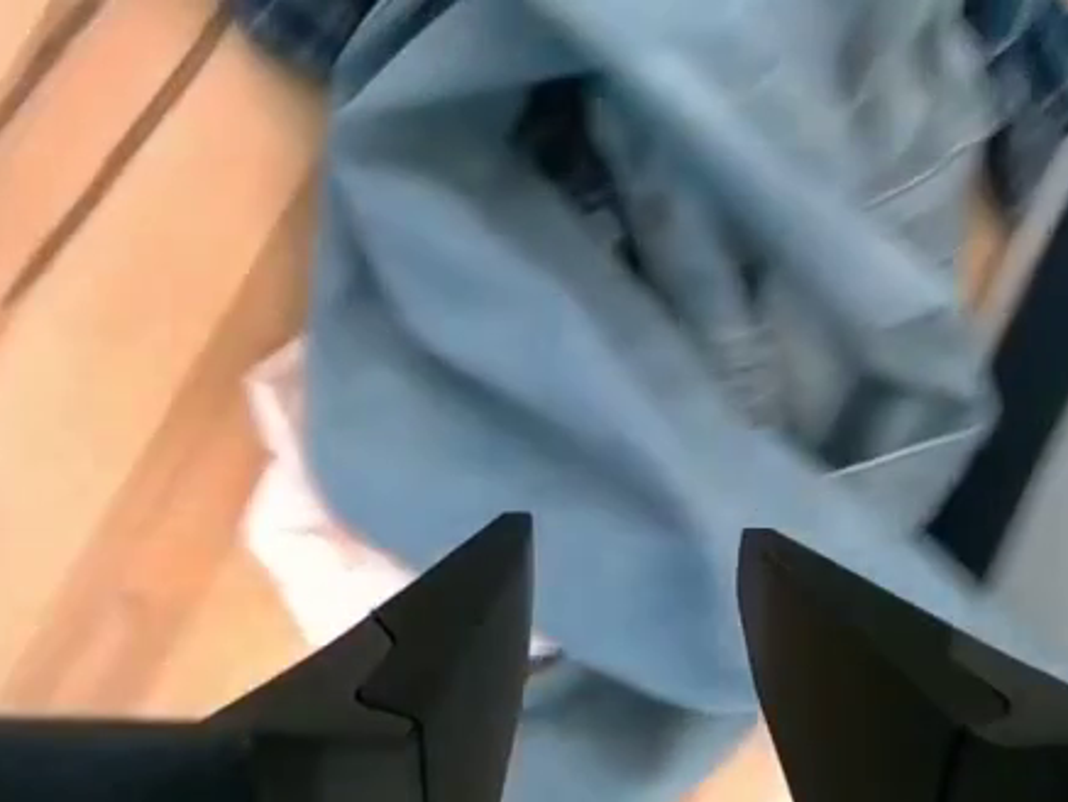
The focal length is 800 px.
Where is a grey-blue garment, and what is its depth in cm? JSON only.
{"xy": [690, 399], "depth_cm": 26.6}
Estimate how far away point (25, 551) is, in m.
0.264
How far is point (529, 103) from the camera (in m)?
0.262
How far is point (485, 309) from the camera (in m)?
0.241
